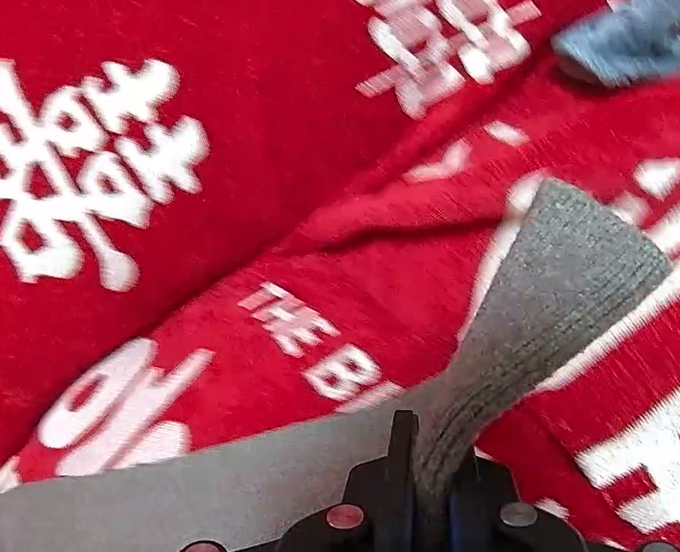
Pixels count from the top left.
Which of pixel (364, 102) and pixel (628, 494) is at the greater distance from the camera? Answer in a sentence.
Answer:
My answer is pixel (364, 102).
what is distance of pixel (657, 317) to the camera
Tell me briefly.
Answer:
About 18.2 cm.
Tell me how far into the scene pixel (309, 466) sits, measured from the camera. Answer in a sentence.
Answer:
Its depth is about 20.4 cm.
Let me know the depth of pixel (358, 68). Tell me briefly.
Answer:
Looks like 37.5 cm.
